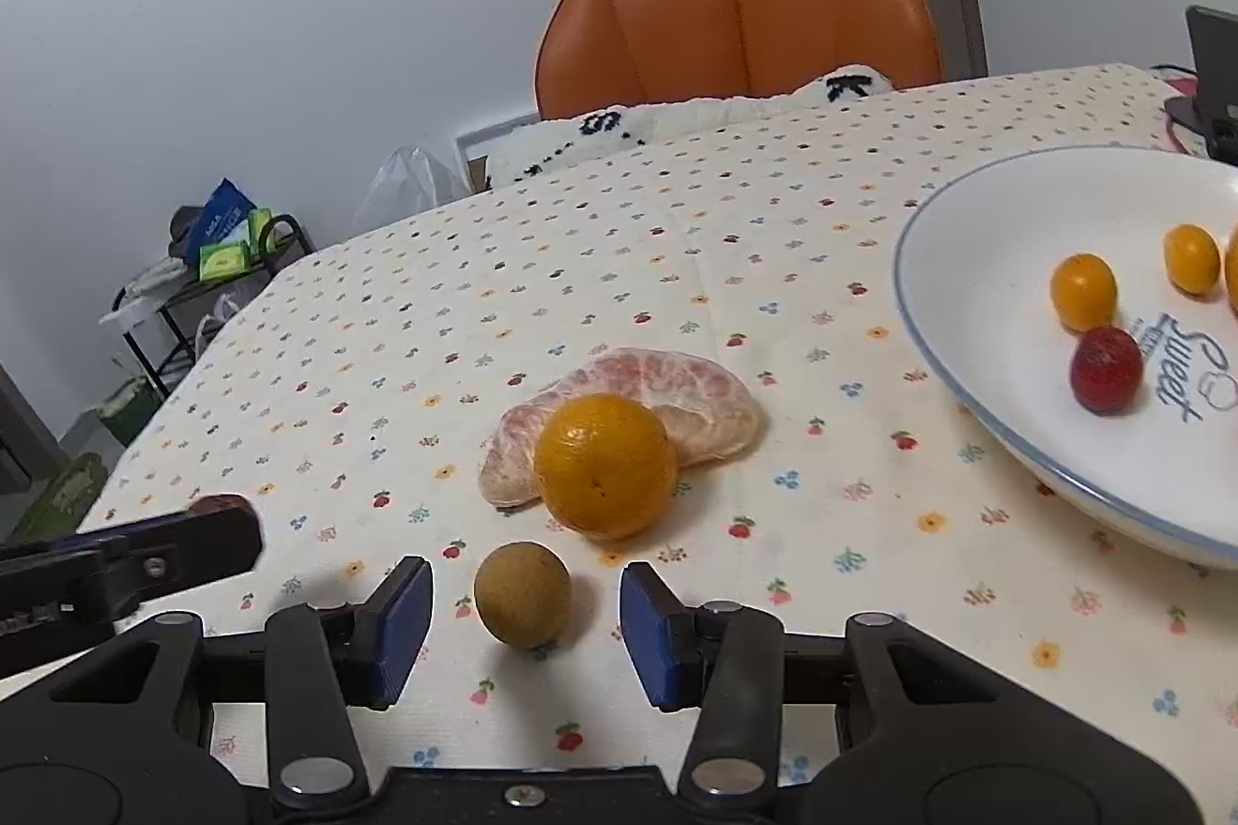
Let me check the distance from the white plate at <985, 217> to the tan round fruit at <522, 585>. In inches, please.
7.8 inches
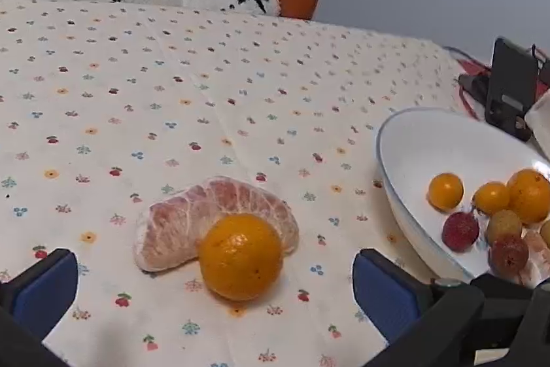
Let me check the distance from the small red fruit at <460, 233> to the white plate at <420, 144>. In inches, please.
3.3 inches
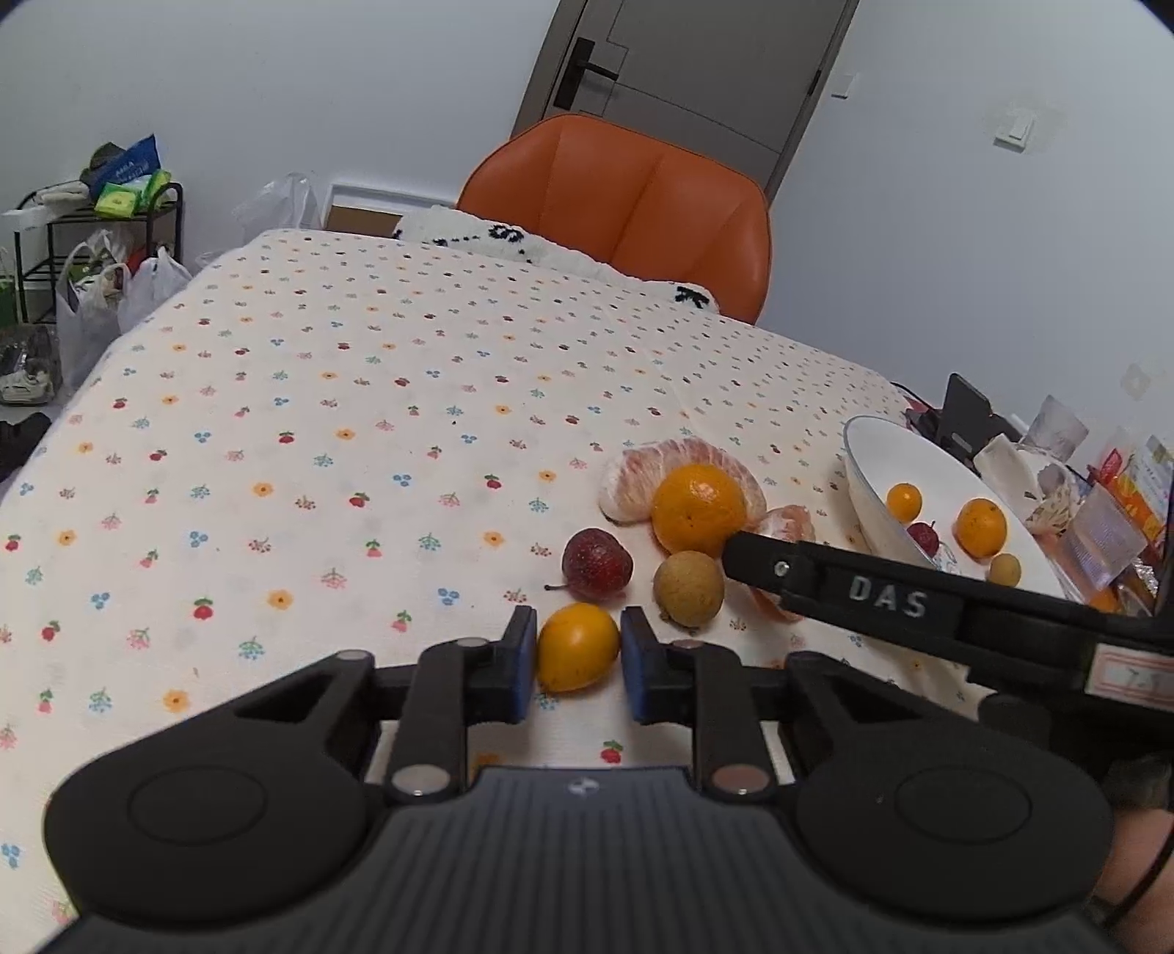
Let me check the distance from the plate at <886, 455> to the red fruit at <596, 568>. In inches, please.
10.4 inches
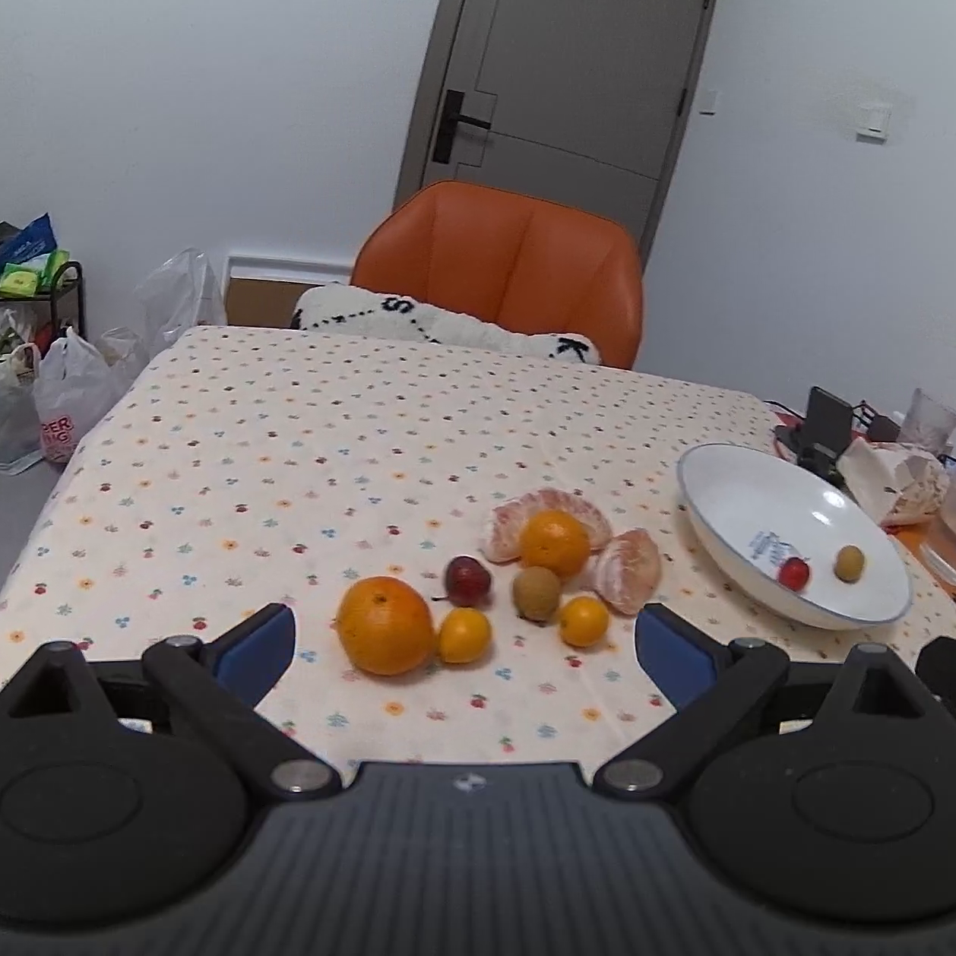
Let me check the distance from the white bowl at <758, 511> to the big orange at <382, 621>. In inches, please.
12.9 inches
